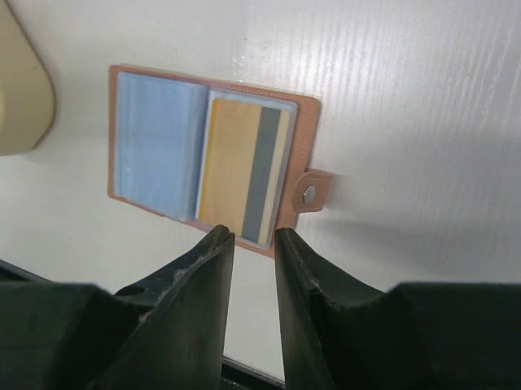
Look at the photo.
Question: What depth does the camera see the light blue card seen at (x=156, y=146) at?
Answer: The light blue card seen at (x=156, y=146) sits about 0.222 m away.

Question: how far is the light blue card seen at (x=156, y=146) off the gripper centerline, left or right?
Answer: Close to 0.073 m left.

